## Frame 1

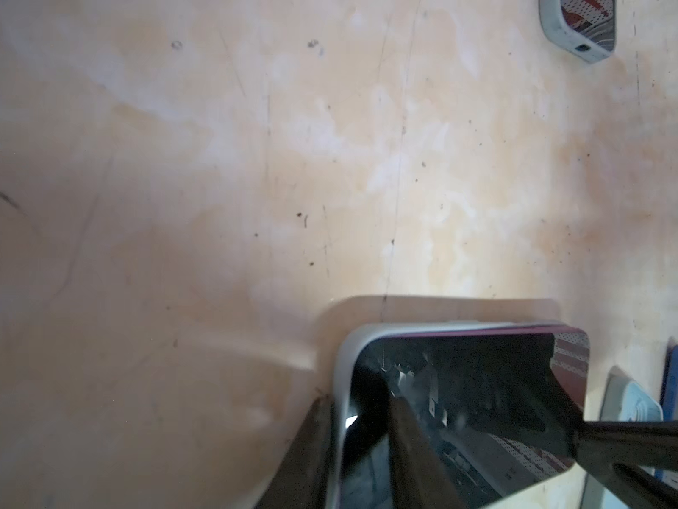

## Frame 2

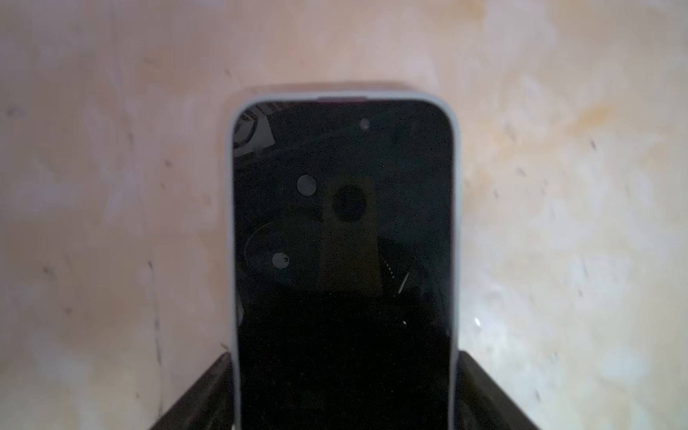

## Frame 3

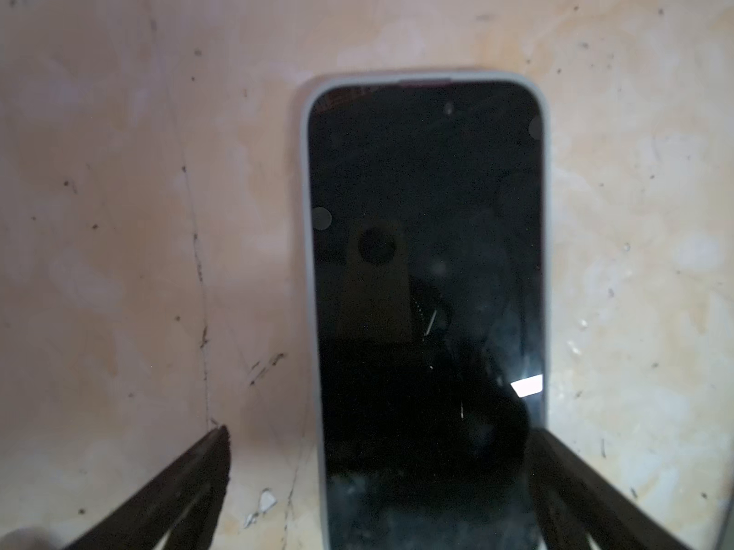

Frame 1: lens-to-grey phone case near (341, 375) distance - 9.5 cm
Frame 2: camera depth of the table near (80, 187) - 9.5 cm
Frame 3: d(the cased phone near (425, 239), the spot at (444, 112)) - 3.8 cm
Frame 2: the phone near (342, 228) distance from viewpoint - 8.8 cm
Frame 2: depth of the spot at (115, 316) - 9.7 cm
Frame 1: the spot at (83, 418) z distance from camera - 7.4 cm
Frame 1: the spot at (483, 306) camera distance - 13.5 cm
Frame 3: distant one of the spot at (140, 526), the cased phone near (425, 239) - the cased phone near (425, 239)
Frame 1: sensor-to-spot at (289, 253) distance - 9.5 cm
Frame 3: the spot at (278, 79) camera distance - 10.1 cm
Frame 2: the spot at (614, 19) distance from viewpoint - 9.3 cm
